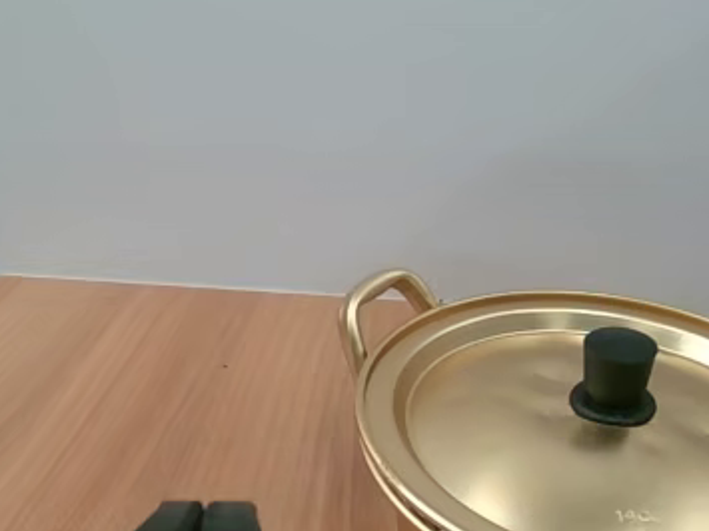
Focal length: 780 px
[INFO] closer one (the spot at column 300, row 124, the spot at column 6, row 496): The spot at column 6, row 496
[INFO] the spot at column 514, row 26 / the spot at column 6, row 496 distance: 34 centimetres
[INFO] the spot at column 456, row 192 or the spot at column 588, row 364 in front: The spot at column 588, row 364
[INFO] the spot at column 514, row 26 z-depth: 42 centimetres
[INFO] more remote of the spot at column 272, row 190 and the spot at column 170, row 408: The spot at column 272, row 190
